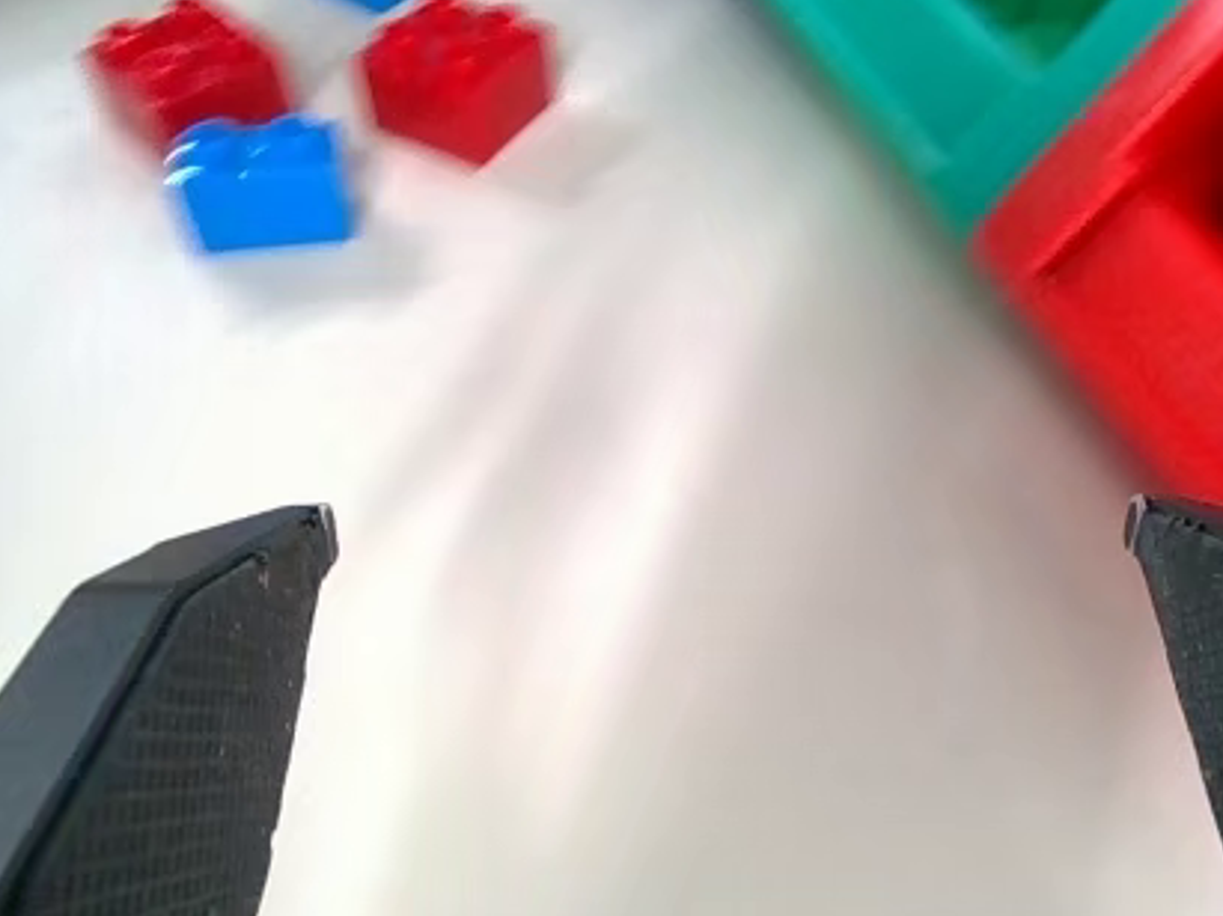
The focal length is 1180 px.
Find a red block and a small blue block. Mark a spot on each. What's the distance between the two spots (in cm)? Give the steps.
Red block: at (456, 75), depth: about 24.4 cm
Small blue block: at (260, 185), depth: about 22.5 cm
Gap across the image: about 4.3 cm
Depth gap = 24.4 - 22.5 = 1.9 cm
Straight-line distance = sqrt(gap across the image^2 + depth gap^2) = sqrt(4.3^2 + 1.9^2) = 4.7 cm
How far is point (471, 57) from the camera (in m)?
0.25
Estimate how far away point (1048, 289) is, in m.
0.18
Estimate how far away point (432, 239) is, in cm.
23.8
